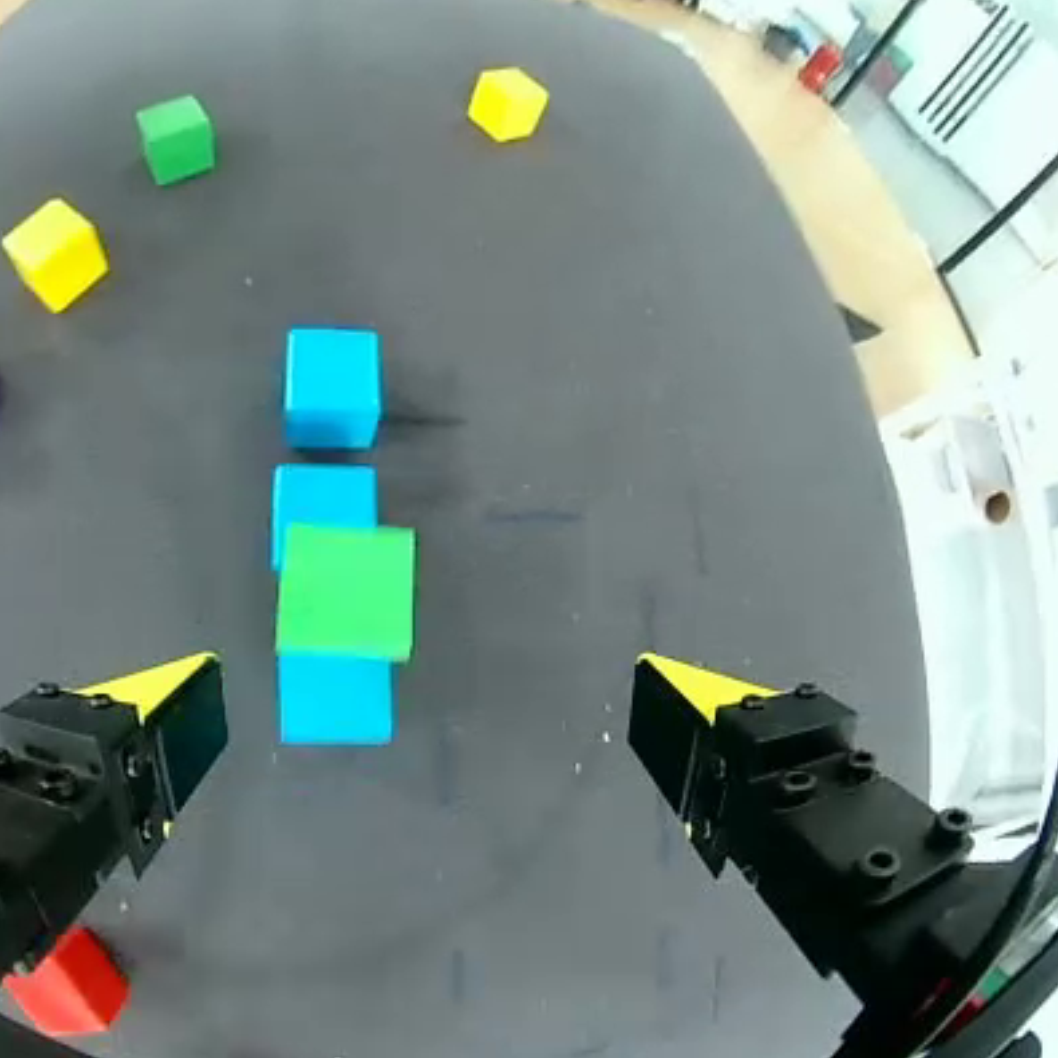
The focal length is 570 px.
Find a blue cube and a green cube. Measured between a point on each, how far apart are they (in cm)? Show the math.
Blue cube: at (333, 392), depth ≈ 17.4 cm
Green cube: at (344, 603), depth ≈ 12.1 cm
Gap in the image plane ≈ 5.5 cm
Depth gap = 17.4 - 12.1 = 5.3 cm
Straight-line distance = sqrt(gap in the image plane^2 + depth gap^2) = sqrt(5.5^2 + 5.3^2) = 7.6 cm
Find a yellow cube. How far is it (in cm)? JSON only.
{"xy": [52, 245], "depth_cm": 16.8}
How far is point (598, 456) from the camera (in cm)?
22.3
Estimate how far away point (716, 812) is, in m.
0.064
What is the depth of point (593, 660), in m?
0.191
